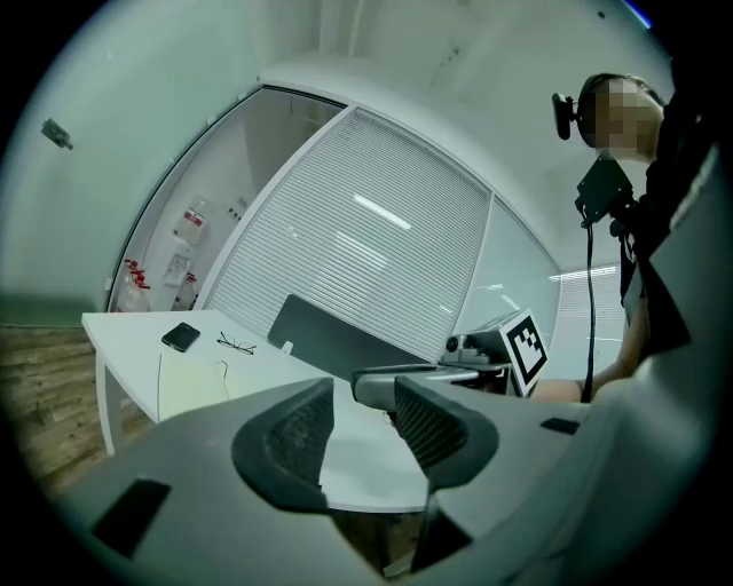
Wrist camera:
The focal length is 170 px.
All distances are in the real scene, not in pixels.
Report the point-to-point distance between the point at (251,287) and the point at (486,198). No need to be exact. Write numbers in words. One hundred sixty-eight centimetres
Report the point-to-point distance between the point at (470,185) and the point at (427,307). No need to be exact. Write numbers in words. One hundred centimetres
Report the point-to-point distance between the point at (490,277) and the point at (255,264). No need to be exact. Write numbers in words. One hundred forty centimetres
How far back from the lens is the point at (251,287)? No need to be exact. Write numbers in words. Seventy-four centimetres
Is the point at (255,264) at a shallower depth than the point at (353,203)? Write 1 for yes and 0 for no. 1
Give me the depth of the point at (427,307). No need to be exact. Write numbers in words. Eighty-nine centimetres
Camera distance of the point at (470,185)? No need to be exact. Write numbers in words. One hundred six centimetres
